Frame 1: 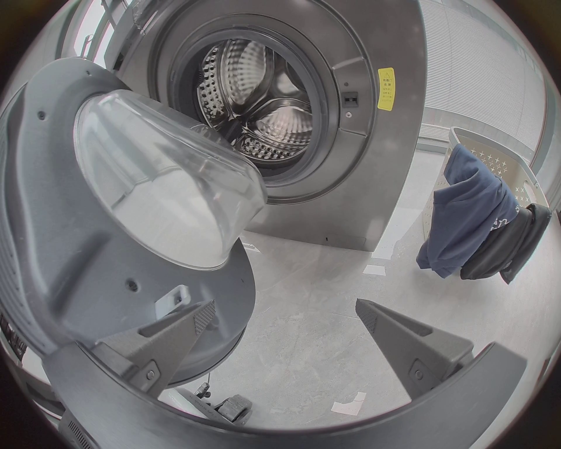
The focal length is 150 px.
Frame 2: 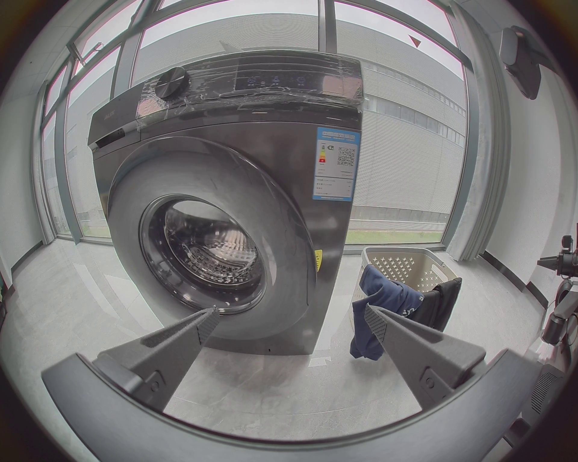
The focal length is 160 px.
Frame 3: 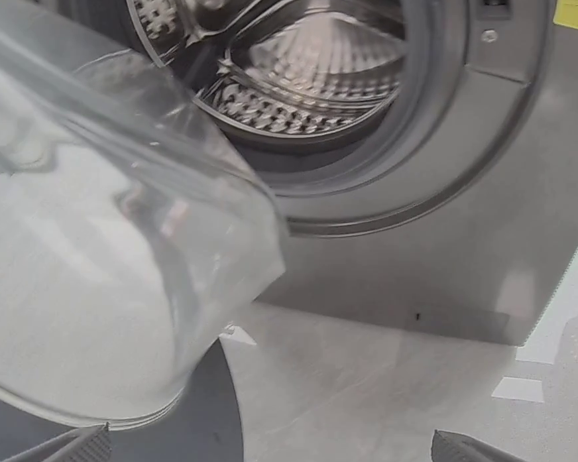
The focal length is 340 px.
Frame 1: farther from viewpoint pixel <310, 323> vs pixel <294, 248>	pixel <294, 248>
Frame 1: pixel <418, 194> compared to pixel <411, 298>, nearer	pixel <411, 298>
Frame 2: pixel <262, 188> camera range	19.5 cm
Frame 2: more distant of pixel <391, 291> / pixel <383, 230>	pixel <383, 230>
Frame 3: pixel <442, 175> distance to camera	28.5 cm
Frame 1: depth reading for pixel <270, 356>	39.3 cm
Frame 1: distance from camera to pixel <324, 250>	54.8 cm
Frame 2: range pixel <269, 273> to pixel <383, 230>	124.9 cm
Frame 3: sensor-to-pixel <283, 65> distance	54.9 cm
